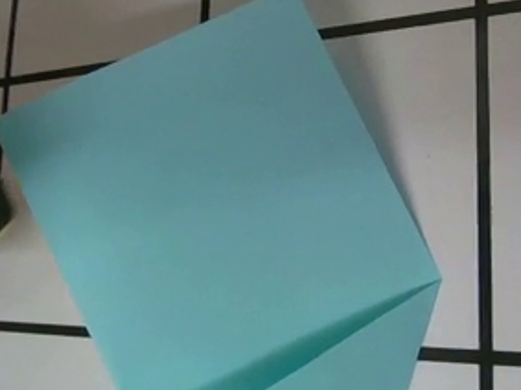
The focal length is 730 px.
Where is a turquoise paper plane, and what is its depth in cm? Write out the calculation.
Location: (229, 229)
Opposite edges: (116, 382), (424, 246)
Size in pixels = sqrt((424 - 116)^2 + (382 - 246)^2) = 337 px
Physical size: about 10.0 cm
Distance = focal length * physical size / size in pixels = 730 * 10.0 / 337 = 21.7 cm
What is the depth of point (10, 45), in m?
0.31
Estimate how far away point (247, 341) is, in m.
0.21
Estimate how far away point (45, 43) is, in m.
0.30
